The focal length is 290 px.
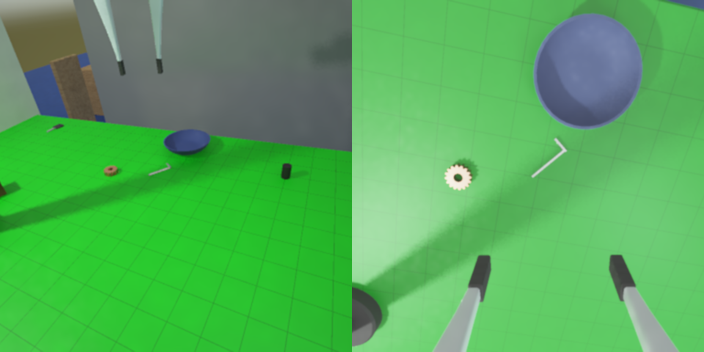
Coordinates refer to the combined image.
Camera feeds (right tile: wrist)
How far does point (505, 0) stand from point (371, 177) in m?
0.245

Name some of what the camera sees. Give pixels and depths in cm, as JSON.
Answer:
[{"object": "bowl", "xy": [587, 71], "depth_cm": 29.2}, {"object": "gear", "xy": [455, 179], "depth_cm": 33.4}, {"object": "hex key", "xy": [553, 158], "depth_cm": 32.5}]

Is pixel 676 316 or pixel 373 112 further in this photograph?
pixel 676 316

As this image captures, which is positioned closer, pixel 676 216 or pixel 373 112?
pixel 373 112

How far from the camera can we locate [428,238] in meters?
0.369

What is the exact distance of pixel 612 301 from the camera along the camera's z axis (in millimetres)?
393

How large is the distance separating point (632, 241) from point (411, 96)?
31.3 centimetres

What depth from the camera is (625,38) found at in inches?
10.47

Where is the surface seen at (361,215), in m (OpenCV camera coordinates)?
(-0.202, 0.049, 0.361)

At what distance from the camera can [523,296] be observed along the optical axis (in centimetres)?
39.5

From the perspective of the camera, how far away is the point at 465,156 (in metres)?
0.332

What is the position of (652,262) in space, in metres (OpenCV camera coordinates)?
(0.165, 0.115, 0.370)

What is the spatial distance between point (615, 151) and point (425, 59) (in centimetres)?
22.6

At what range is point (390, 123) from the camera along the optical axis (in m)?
0.322

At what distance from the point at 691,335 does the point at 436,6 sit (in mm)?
533

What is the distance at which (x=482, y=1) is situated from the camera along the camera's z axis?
0.280 m

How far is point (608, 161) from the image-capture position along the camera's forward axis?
1.074 ft
